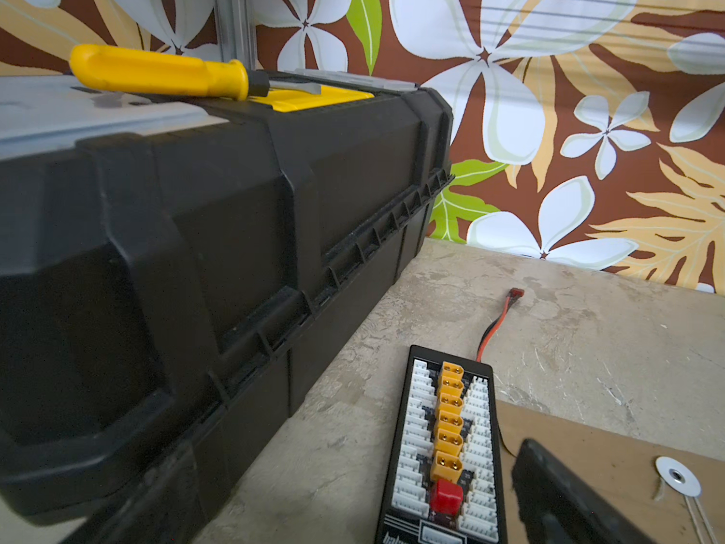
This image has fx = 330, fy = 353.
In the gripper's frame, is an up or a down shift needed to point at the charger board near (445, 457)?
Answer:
down
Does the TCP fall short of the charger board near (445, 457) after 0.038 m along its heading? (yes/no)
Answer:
yes
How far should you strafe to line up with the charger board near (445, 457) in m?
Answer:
right: 0.051 m
